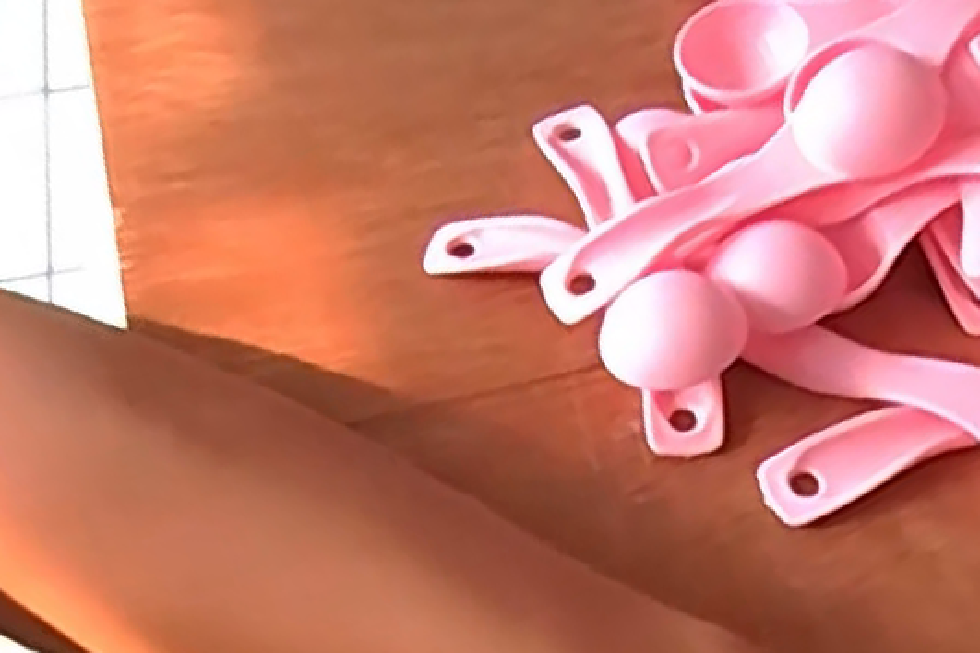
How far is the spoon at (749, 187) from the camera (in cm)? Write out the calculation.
Edge pixels: (543, 277), (941, 80)
Actual span parallel to the image plane ~ 11.9 cm
Apparent span = sqrt((941 - 543)**2 + (277 - 80)**2) = 444 px
Focal length ~ 1280 px
Depth = focal length * actual span / apparent span = 1280 * 11.9 / 444 = 34.3 cm
